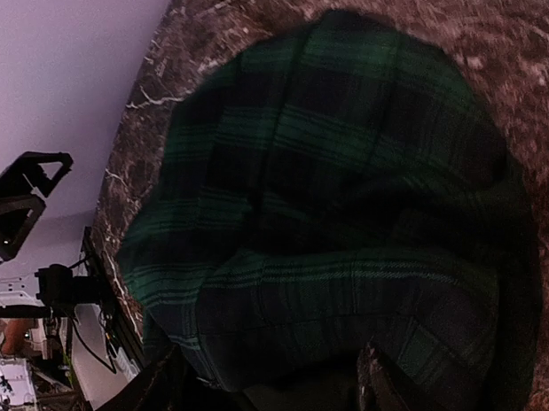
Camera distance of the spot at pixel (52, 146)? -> 0.58 meters
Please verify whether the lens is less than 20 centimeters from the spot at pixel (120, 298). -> No
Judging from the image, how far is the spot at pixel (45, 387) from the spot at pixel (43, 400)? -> 0.35 meters
